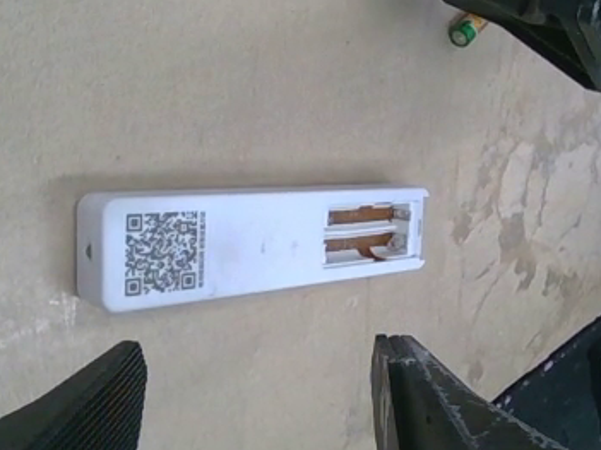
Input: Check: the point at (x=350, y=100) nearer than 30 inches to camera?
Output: Yep
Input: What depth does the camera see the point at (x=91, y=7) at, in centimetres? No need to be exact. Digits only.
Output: 23
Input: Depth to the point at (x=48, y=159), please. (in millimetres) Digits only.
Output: 224
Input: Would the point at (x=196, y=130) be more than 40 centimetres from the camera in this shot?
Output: Nope
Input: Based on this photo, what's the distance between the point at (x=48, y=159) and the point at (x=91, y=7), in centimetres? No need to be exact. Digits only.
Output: 5
